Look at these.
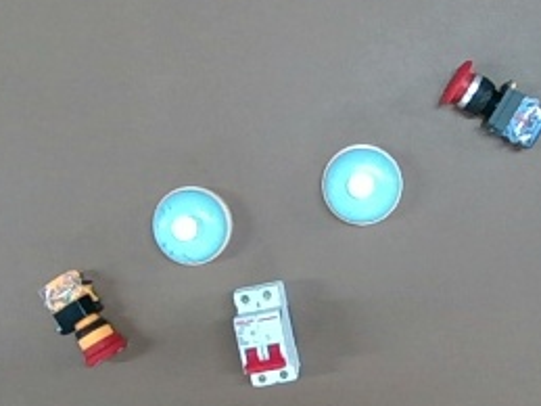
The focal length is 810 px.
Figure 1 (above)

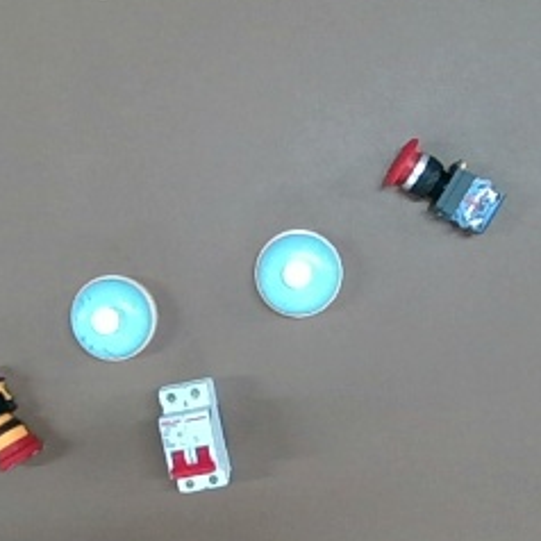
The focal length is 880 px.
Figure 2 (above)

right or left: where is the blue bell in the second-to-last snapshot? left
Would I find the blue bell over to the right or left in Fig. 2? left
